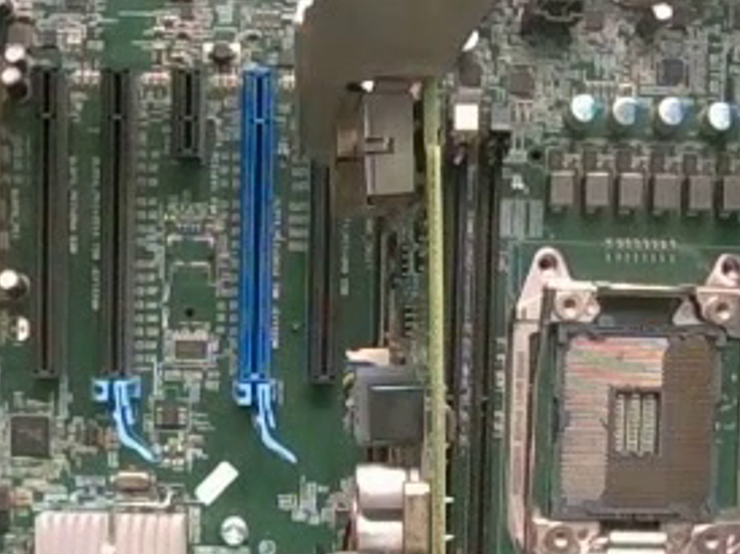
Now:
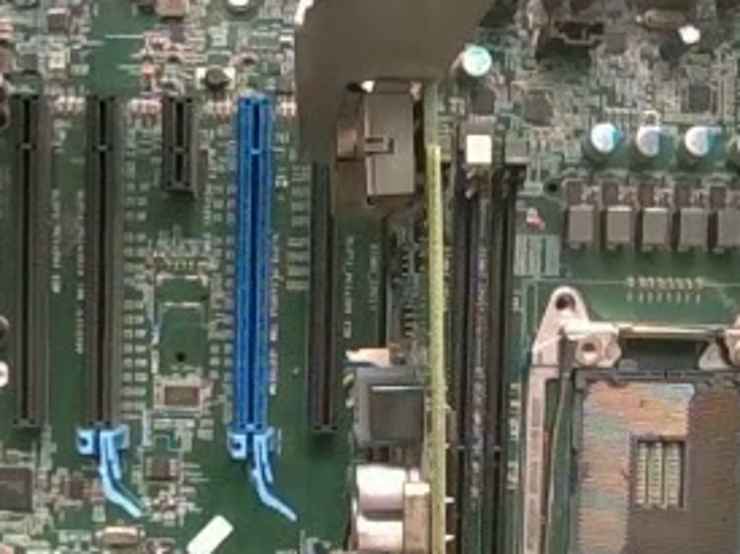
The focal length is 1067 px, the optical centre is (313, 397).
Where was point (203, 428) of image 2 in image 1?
[211, 379]
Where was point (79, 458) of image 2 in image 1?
[94, 406]
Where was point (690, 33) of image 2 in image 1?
[663, 11]
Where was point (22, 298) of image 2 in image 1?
[42, 258]
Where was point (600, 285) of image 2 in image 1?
[580, 246]
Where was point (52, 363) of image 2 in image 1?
[70, 319]
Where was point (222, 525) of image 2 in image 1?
[228, 470]
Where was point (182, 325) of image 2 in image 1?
[191, 283]
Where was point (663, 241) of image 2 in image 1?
[639, 205]
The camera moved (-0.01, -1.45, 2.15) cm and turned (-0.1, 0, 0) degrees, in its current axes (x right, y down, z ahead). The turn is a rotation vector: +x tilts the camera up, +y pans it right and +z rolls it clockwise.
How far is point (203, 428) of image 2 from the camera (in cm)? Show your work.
In image 1: (211, 379)
Lens distortion: small
Without the rotation = (211, 379) rotated by (0.1, 0, 0) degrees = (211, 377)
Parallax in y = 377 - 428 = -51 px
Pixels from centre = 377 - 397 = -20 px
Depth = (focal length * move down - pixels from centre * move ahead) / parallax = (1067 * (-1.45) - (-20) * 2.15) / (-51) = (-1547.15 - (-43)) / (-51) = -1504.15 / (-51) = 29.5 cm
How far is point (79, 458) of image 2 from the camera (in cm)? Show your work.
In image 1: (94, 406)
Lens distortion: small
Without the rotation = (94, 406) rotated by (0.1, 0, 0) degrees = (94, 404)
Parallax in y = 404 - 458 = -54 px
Pixels from centre = 404 - 397 = 7 px
Depth = (focal length * move down - pixels from centre * move ahead) / parallax = (1067 * (-1.45) - 7 * 2.15) / (-54) = (-1547.15 - 15.05) / (-54) = -1562.2 / (-54) = 28.9 cm
